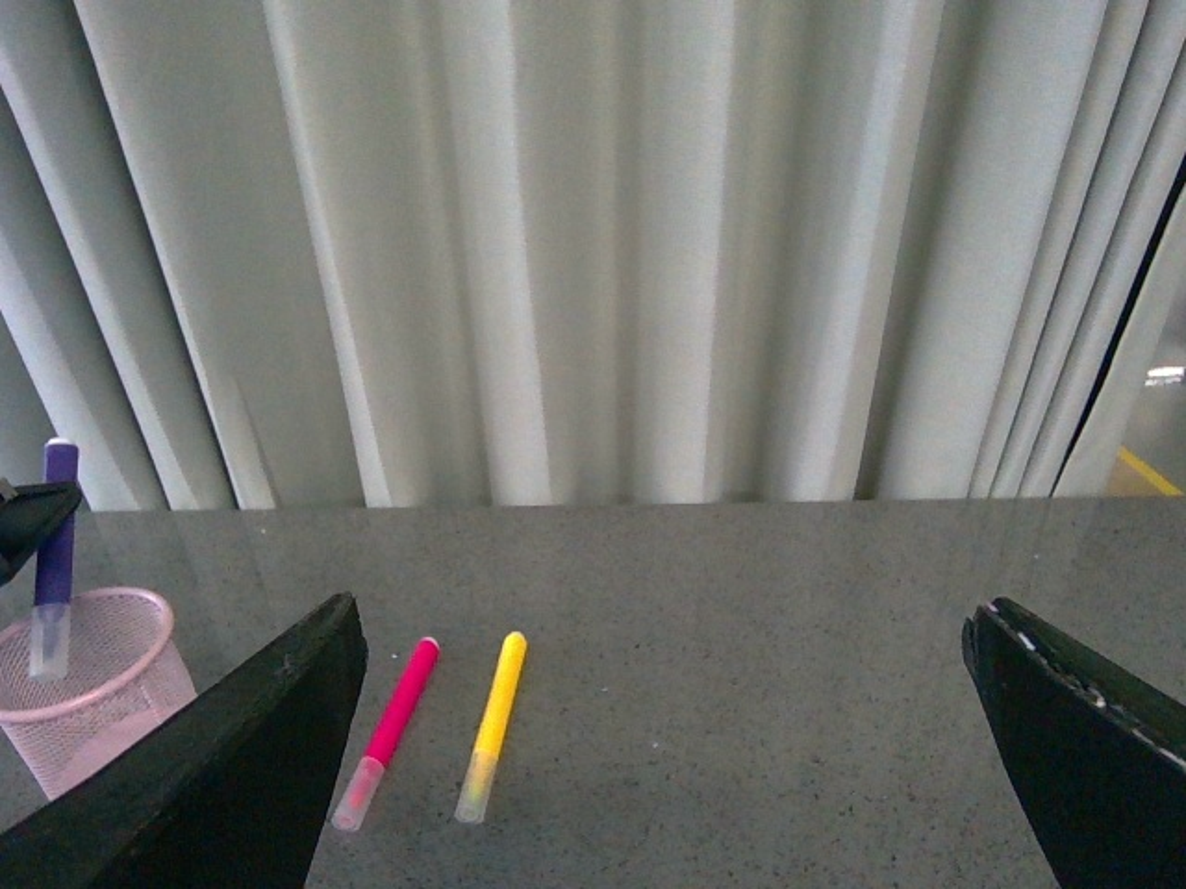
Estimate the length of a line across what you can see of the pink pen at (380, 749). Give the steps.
Real size ≈ 13.0 cm
Edge pixels: (342, 828), (434, 641)
Size in pixels = √((434 - 342)² + (828 - 641)²) = 208 px
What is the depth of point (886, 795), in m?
0.398
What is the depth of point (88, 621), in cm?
40.1
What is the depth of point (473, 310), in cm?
60.9
